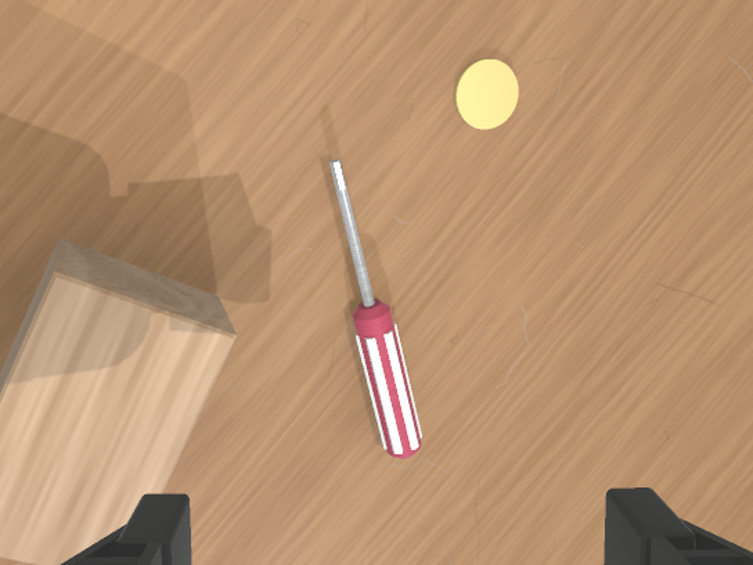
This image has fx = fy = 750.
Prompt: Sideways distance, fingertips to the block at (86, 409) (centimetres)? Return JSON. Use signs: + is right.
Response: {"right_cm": -8.3}

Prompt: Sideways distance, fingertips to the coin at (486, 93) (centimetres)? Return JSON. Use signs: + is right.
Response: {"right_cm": 4.4}

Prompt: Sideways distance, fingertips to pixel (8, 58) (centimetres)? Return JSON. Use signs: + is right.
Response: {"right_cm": -10.8}

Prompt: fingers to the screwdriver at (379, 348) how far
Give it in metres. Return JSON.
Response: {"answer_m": 0.142}

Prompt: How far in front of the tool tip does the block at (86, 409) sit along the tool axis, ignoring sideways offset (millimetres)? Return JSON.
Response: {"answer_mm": 89}

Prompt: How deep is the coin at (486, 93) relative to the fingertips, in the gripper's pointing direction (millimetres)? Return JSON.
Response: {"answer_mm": 154}

